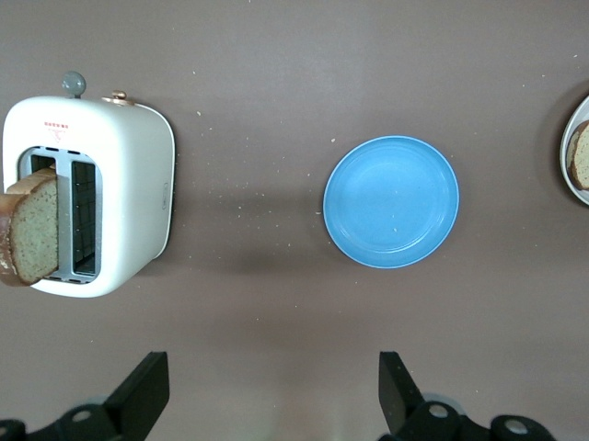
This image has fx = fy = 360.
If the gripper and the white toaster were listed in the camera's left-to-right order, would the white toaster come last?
No

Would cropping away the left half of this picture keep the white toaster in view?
No

